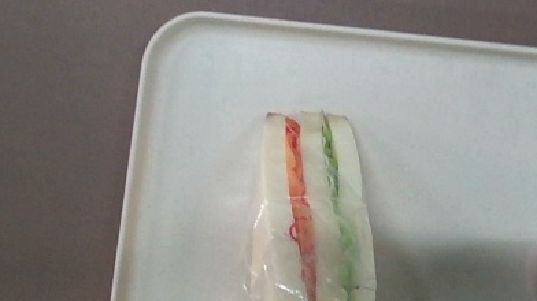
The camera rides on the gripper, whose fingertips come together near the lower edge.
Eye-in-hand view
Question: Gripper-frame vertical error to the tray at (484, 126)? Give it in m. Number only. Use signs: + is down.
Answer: -0.027

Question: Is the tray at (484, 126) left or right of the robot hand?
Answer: right

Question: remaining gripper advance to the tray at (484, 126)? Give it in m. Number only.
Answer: 0.130

